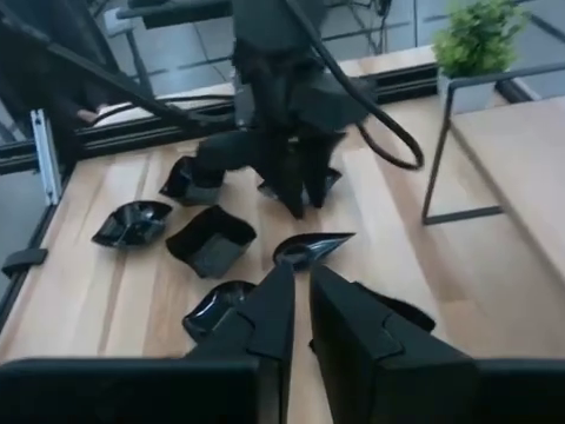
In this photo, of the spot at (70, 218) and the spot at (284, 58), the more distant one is the spot at (70, 218).
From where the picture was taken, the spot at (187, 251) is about 455 millimeters away.
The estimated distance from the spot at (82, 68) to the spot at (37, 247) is 270 millimeters.
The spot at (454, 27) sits 518 millimeters from the camera.
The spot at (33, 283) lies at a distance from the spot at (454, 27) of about 653 millimeters.
